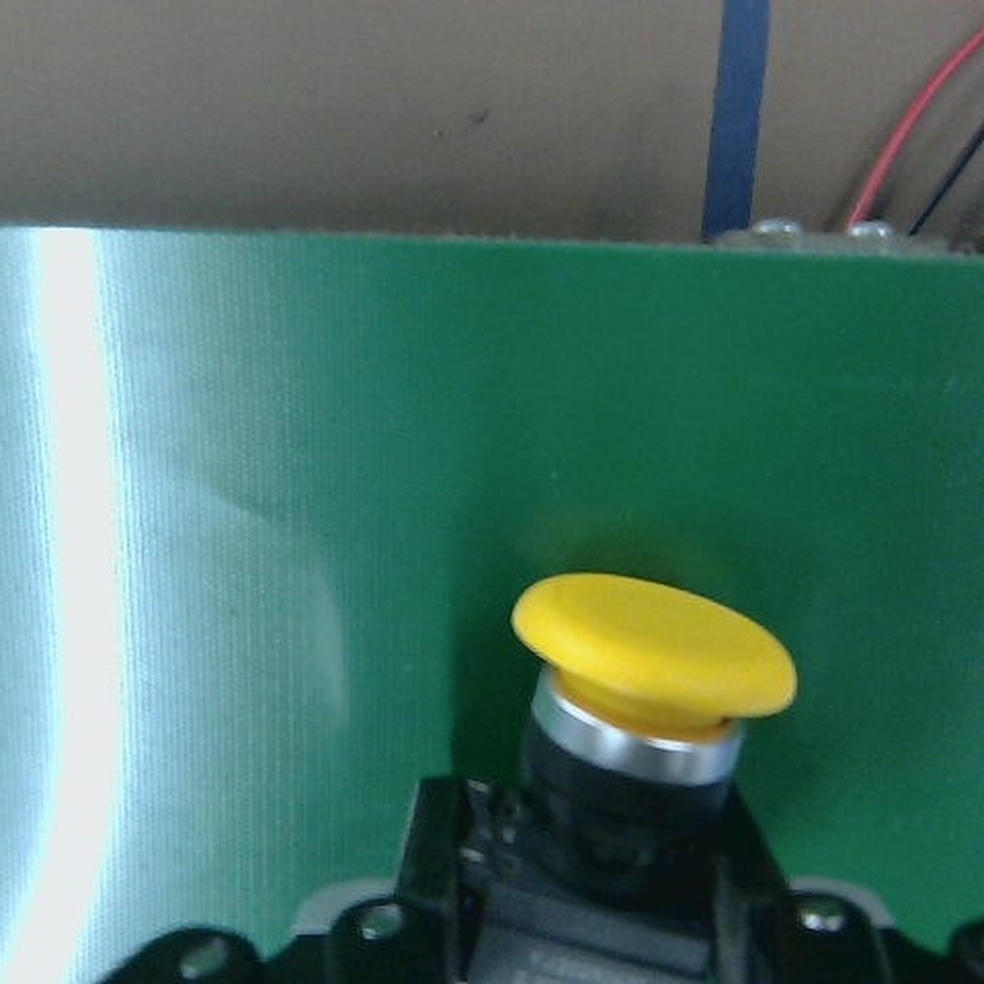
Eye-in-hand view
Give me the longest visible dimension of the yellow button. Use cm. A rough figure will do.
4 centimetres
